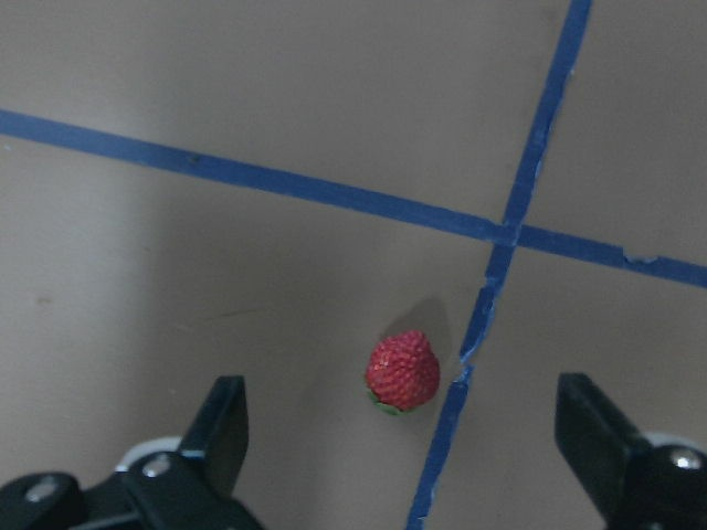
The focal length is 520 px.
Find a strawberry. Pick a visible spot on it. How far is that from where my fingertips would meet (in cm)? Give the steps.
Where the fingertips would meet: at (399, 388), depth ≈ 15.9 cm
Strawberry: at (403, 364), depth ≈ 21.1 cm
Forward = object depth − fingertip depth = 21.1 − 15.9 = 5.2 cm
Right of the fingertips ≈ 0.5 cm
Down from the fingertips ≈ 0.3 cm
Straight-line distance = √(forward² + right² + down²) = √(5.2² + 0.5² + 0.3²) = 5.2 cm
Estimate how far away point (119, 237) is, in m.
0.218
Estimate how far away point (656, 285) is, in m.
0.237
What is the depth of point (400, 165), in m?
0.218
